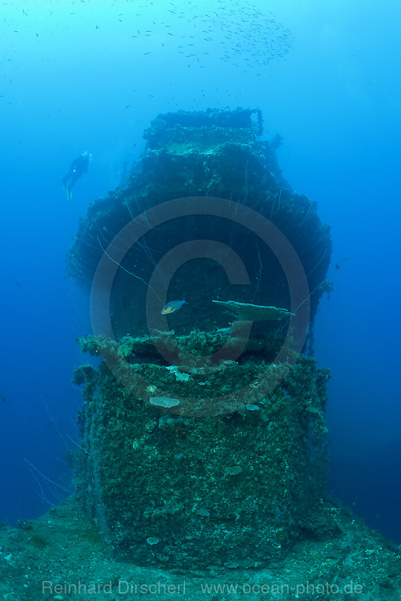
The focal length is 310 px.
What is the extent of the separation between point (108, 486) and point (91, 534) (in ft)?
3.92

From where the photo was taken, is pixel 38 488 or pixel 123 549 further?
pixel 38 488

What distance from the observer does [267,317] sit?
5.37 m

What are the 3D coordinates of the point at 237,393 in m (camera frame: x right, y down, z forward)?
(0.52, 1.30, 4.41)

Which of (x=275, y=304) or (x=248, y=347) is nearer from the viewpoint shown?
(x=248, y=347)

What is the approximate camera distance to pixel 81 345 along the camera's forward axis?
16.4ft

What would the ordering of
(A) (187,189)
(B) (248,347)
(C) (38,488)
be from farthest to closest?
(C) (38,488)
(A) (187,189)
(B) (248,347)

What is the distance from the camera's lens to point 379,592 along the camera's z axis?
10.5 feet

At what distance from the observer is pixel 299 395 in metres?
4.99

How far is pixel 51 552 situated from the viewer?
3999mm

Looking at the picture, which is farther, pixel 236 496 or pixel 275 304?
pixel 275 304

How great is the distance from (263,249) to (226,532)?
19.6 ft

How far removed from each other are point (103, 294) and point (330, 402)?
25425 millimetres

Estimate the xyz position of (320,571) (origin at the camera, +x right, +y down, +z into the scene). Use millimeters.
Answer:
(1410, 3185, 3702)

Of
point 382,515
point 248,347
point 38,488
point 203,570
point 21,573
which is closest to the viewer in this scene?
point 21,573

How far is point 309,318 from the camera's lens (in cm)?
905

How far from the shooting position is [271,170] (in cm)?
1062

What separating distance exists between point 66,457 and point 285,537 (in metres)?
6.08

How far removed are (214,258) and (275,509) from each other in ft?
17.5

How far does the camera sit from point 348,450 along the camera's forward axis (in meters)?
19.6

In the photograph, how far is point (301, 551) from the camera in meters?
4.21

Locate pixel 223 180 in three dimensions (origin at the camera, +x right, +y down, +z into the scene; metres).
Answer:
(0.55, -2.84, 7.37)

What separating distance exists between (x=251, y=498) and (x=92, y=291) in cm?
691
